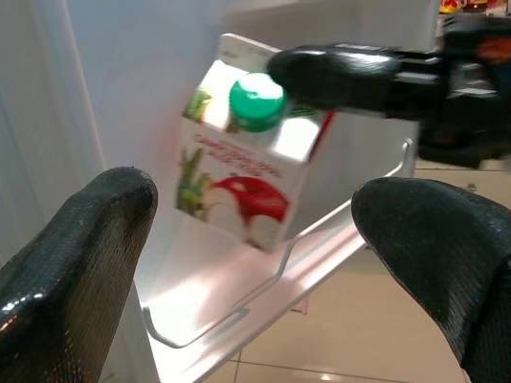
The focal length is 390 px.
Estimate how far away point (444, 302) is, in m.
0.07
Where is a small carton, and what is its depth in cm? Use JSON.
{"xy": [242, 177], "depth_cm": 21.1}
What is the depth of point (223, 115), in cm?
20.4
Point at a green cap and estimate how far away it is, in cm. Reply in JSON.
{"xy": [256, 98], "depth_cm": 19.4}
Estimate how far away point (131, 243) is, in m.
0.09
